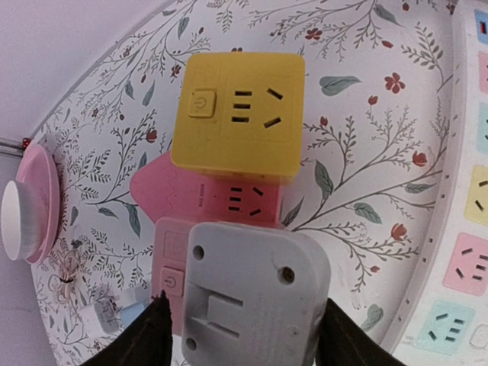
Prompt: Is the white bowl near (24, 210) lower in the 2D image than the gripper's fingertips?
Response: no

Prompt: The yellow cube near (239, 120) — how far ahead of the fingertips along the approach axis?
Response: ~50 mm

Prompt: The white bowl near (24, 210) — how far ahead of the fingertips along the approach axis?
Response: ~158 mm

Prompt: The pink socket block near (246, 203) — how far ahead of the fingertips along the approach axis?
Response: ~49 mm

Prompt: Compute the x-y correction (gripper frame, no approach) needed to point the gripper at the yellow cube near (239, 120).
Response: left 1 mm, up 63 mm

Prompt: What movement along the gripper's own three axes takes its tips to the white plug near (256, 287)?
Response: right 4 mm, up 21 mm, back 6 mm

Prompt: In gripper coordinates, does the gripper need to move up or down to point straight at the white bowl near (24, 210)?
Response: down

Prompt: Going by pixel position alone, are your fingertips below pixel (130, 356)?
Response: no

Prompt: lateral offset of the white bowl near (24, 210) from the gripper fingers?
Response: left 294 mm

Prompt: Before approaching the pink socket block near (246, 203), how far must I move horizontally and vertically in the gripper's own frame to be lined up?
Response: right 2 mm, up 21 mm

